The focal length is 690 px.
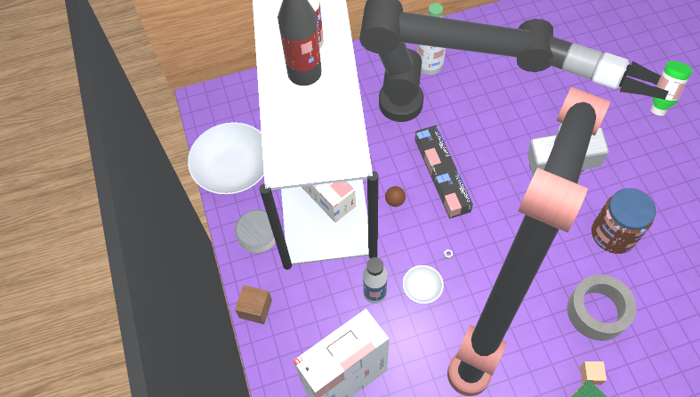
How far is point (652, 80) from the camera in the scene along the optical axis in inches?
55.59

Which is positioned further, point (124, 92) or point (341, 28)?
point (124, 92)

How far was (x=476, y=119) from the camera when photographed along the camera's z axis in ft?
4.988

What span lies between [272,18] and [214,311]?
0.886 metres

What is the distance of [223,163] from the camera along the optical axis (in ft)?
4.866

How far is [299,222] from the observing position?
140.7 cm

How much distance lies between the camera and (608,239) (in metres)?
1.321

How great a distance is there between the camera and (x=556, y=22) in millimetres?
1643

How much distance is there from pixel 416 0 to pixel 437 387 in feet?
2.935

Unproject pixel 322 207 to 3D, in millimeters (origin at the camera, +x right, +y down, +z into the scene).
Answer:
(-57, 19, 1411)

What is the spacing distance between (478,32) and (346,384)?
2.401ft

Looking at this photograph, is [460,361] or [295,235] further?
[295,235]

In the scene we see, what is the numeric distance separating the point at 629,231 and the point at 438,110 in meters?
0.488

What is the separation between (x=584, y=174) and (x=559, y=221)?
684 millimetres

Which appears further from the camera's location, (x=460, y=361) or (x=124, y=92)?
(x=124, y=92)

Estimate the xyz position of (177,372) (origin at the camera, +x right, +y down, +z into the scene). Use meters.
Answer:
(-0.278, 0.280, 1.103)

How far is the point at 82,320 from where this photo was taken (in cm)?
219.6

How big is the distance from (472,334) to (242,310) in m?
0.439

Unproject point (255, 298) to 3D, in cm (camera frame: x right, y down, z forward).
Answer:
(-17.7, 18.8, 128.7)

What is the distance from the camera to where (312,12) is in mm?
1060

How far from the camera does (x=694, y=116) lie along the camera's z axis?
4.943 feet
